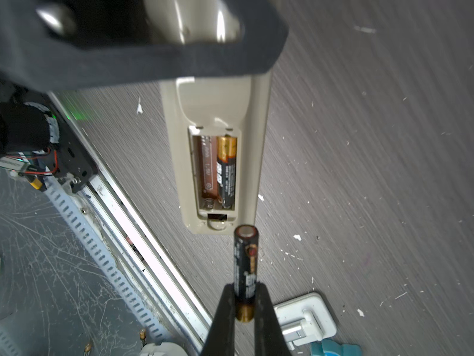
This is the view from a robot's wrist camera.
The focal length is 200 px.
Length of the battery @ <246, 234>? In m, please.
Roughly 0.04 meters.

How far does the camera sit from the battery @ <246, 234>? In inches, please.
Roughly 3 inches.

